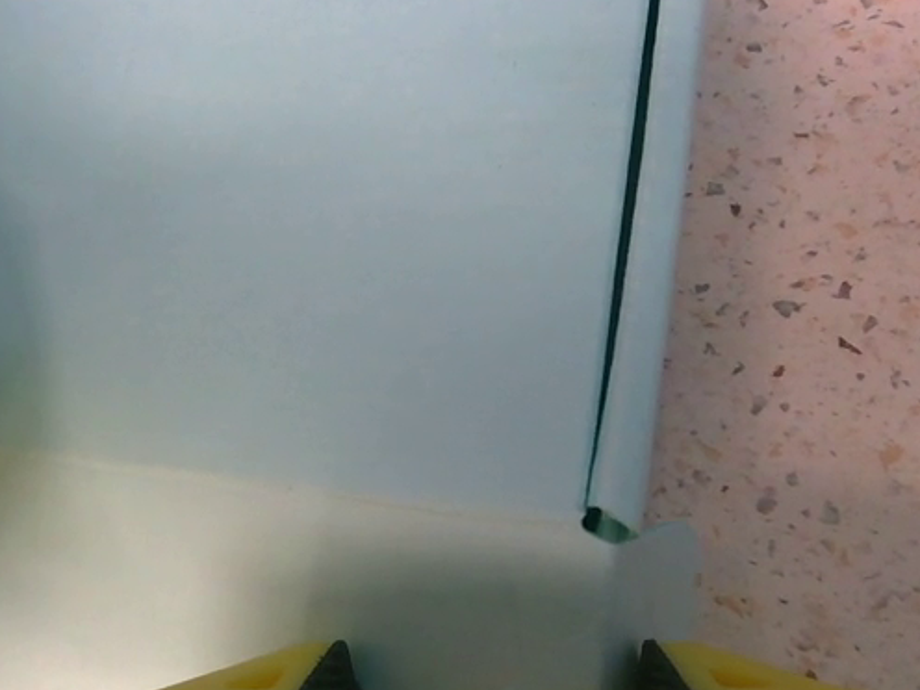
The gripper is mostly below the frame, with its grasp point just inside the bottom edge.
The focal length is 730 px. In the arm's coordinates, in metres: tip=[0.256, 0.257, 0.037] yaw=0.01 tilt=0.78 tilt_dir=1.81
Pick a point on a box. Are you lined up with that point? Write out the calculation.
Box: at (258, 201)
Going straight down, the gripper lands at: (492, 679)
Gap right in the image ~ -0.031 m
Gap up in the image ~ 0.065 m
Image right, in the arm's axes = (cos(yaw), sin(yaw)) = (cos(0.01), sin(0.01)) = (1.000, 0.010)
Image up, in the arm's axes = (-sin(yaw), cos(yaw)) = (-0.010, 1.000)
Move = gap right * image right + gap up * image up = -0.031 * (1.000, 0.010) + 0.065 * (-0.010, 1.000) = (-0.032, 0.065) m
New position = tip + move = (0.256, 0.257) + (-0.032, 0.065) = (0.224, 0.322) m
Distance to move = sqrt((-0.032)**2 + 0.065**2) = 0.072 m
Lined up (within 0.02 m)? 0.072 >= 0.02, so no
